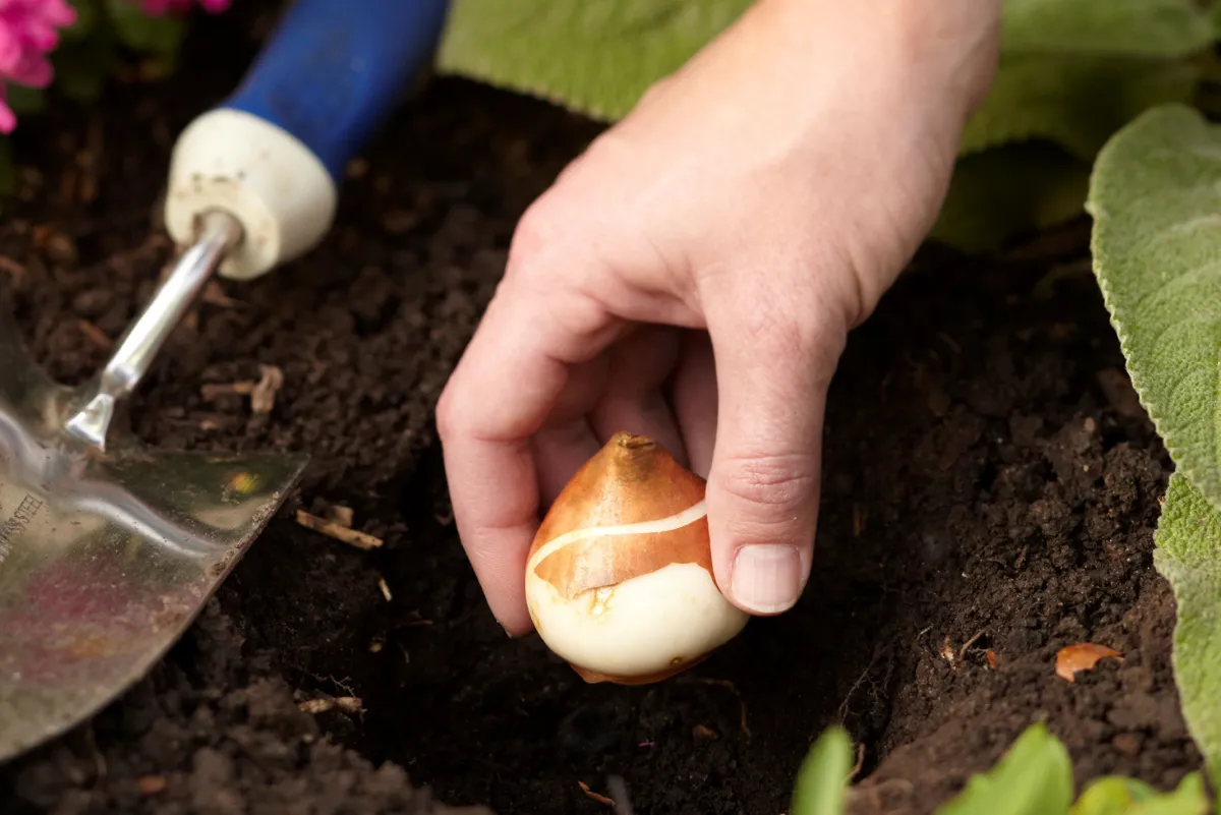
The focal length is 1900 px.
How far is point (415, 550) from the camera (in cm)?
41.9
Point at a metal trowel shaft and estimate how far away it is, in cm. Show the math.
Position in the image: (155, 325)
Edge pixels: (79, 437), (231, 215)
Apparent span = √((231 - 79)² + (437 - 215)²) = 269 px
Physical span ≈ 5.8 cm
Depth = focal length · physical span / apparent span = 1900 · 5.8 / 269 = 41.0 cm
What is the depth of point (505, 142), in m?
0.522
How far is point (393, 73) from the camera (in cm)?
46.1
